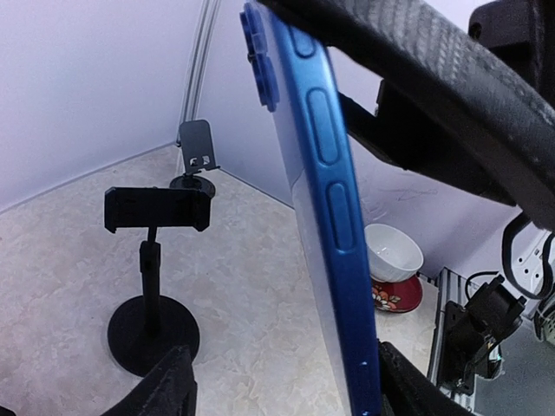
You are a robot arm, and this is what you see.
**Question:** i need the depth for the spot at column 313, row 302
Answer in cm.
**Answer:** 44.5 cm

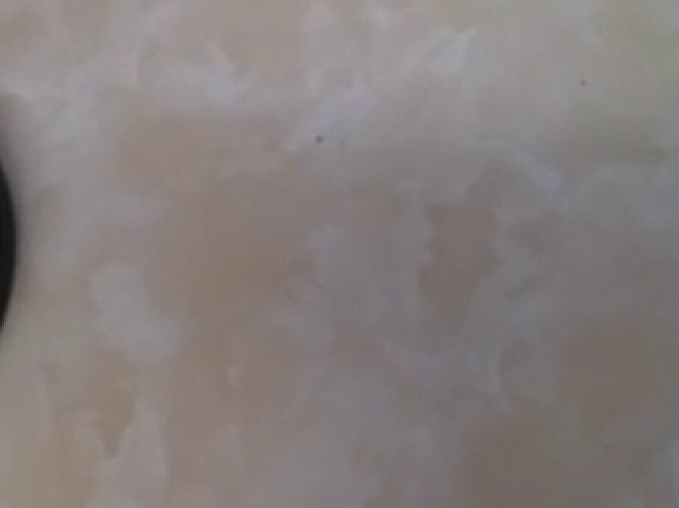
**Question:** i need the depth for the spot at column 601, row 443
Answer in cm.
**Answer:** 21.6 cm

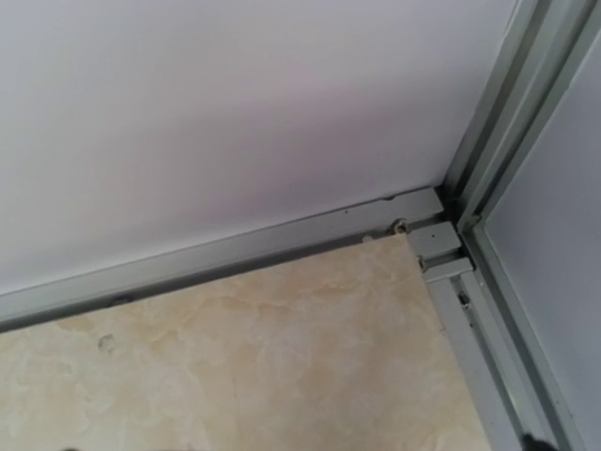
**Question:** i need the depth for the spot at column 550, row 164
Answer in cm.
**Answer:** 26.4 cm

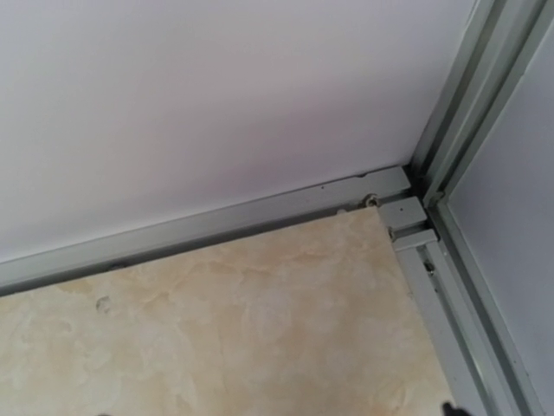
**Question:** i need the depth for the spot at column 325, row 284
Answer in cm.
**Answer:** 28.6 cm

